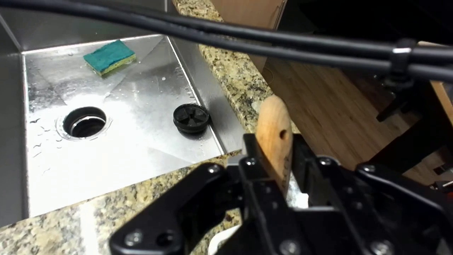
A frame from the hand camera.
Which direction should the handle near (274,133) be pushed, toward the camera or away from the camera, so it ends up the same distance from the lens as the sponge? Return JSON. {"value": "away from the camera"}
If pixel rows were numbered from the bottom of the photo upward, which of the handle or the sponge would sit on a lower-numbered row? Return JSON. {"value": "the handle"}
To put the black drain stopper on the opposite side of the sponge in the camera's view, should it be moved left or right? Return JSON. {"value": "left"}
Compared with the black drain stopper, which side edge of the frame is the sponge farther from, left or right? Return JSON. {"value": "right"}
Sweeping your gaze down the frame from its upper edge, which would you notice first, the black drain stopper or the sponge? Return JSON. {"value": "the sponge"}
